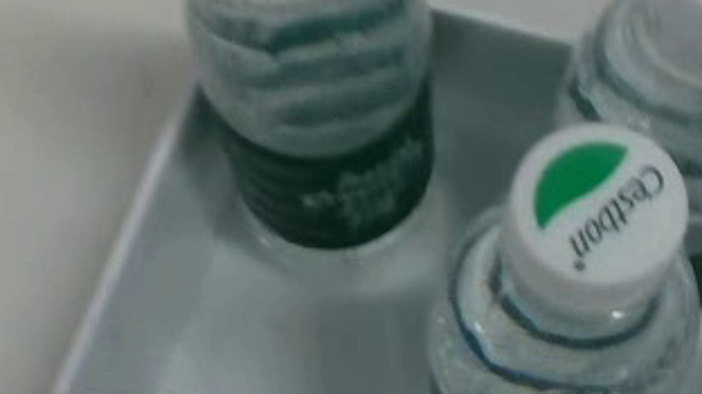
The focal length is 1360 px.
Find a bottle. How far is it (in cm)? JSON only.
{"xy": [565, 314], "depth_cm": 25.1}
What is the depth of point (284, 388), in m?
0.42
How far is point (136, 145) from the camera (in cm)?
45.8
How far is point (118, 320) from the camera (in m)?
0.37
